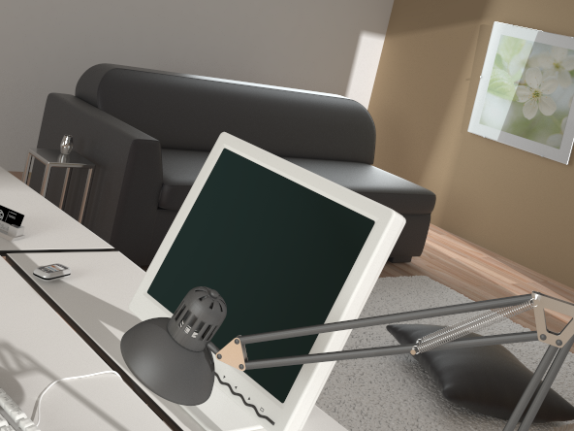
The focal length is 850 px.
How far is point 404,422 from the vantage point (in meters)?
3.22

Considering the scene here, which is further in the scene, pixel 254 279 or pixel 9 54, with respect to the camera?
pixel 9 54

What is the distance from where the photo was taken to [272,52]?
243 inches

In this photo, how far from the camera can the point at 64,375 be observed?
151 cm

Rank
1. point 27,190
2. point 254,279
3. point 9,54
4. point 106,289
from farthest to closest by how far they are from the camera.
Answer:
point 9,54 > point 27,190 > point 106,289 > point 254,279

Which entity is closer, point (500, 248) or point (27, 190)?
point (27, 190)

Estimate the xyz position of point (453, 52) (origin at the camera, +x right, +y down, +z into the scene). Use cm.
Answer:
(125, -121, 636)

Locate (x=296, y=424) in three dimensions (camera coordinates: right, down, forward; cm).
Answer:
(1, 31, 135)

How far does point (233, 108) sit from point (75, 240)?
278 cm

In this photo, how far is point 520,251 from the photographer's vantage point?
5.99 meters

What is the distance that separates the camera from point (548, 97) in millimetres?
5764

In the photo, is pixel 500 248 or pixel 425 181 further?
pixel 425 181

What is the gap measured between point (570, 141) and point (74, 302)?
453 cm

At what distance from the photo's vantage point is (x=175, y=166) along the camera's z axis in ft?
13.8

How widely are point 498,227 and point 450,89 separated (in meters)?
1.07

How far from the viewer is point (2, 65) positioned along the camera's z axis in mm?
4885

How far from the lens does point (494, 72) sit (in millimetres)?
6071

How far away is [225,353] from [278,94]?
163 inches

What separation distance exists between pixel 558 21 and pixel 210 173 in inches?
185

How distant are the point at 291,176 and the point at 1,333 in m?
0.61

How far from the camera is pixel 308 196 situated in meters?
1.47

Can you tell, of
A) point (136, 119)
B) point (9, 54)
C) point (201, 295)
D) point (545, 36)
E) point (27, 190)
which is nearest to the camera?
point (201, 295)

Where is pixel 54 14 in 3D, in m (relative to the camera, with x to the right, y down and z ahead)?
(-1.40, -1.20, 4.98)
